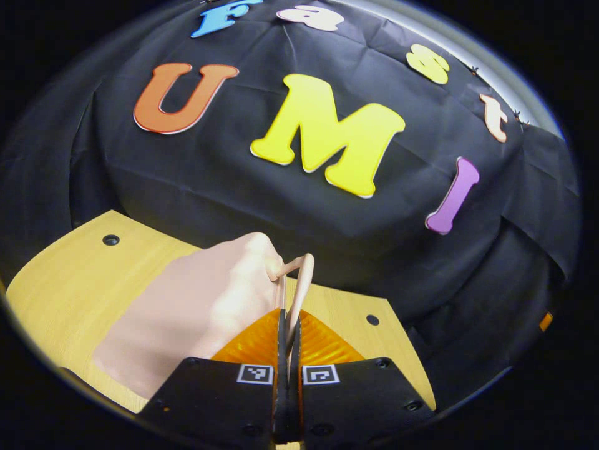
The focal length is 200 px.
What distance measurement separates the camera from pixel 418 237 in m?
0.549

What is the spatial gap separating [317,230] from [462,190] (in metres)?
0.497

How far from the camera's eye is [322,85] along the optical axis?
384 millimetres

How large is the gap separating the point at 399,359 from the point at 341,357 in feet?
1.687

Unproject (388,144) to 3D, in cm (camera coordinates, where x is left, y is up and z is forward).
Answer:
(-23.0, 23.6, 44.0)

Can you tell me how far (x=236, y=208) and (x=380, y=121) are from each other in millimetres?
457

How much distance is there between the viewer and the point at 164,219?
49.6 cm

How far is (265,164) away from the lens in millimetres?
458

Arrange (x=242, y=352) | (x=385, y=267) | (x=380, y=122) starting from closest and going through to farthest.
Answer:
1. (x=242, y=352)
2. (x=380, y=122)
3. (x=385, y=267)

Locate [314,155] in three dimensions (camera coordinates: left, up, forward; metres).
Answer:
(-0.037, 0.187, 0.451)

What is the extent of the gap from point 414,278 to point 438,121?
592 millimetres

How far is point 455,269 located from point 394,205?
1.290ft

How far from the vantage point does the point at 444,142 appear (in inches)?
16.96

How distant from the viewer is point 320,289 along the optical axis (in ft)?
1.727

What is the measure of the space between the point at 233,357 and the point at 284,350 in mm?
26

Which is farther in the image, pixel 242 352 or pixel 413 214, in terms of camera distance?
pixel 413 214

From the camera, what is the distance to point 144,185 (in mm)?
451

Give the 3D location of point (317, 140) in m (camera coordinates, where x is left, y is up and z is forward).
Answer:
(-0.043, 0.227, 0.437)

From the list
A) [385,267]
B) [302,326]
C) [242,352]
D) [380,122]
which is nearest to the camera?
[242,352]

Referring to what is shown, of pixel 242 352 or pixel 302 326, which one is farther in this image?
pixel 302 326

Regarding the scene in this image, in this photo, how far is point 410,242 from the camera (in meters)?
0.556

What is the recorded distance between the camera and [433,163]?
0.457 meters

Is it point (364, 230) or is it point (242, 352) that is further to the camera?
point (364, 230)
